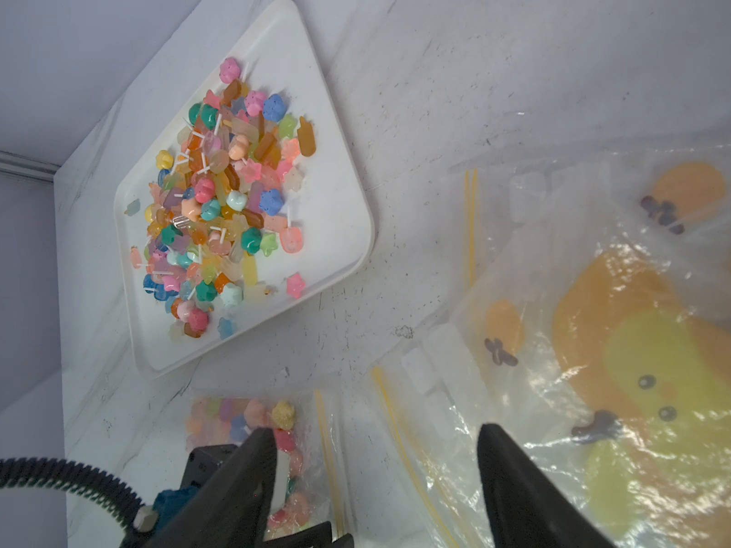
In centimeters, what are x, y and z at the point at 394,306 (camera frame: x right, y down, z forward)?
(2.3, 2.3, 23.9)

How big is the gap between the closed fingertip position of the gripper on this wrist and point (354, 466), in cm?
18.3

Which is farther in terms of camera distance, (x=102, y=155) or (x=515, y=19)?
(x=102, y=155)

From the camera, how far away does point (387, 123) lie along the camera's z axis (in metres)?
0.246

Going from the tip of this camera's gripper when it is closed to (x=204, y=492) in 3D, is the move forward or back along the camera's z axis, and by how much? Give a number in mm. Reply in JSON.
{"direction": "back", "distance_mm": 25}

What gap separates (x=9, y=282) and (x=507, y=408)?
0.830 m

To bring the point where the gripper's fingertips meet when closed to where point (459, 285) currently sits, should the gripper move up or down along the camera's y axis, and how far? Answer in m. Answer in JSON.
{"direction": "up", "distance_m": 0.042}

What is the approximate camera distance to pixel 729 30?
14.8cm

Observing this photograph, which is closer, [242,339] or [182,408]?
[242,339]

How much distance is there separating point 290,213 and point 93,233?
1.482 feet

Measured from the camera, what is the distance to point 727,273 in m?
0.146

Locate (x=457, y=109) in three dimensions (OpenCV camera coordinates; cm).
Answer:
(6.6, -11.1, 21.8)

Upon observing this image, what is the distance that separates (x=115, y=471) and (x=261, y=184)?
1.499ft

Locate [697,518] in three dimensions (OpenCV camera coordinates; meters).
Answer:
(0.148, 0.101, 0.135)

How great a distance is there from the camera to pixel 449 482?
0.695ft

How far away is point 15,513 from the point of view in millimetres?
519

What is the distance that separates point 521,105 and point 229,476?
23.4 cm

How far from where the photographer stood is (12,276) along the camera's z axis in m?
0.577

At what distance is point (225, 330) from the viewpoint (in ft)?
1.062

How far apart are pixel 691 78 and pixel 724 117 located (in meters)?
0.025

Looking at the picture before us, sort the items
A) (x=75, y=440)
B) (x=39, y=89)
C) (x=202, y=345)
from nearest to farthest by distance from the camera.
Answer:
(x=202, y=345)
(x=39, y=89)
(x=75, y=440)

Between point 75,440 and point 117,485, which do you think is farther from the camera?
point 75,440

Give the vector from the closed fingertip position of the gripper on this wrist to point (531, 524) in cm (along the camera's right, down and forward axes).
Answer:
(3.3, 0.2, -3.0)

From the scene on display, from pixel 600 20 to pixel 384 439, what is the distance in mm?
294

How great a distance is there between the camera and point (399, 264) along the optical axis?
0.237 metres

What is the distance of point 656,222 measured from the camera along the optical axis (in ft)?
0.527

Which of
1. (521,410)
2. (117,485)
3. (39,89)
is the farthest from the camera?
(39,89)
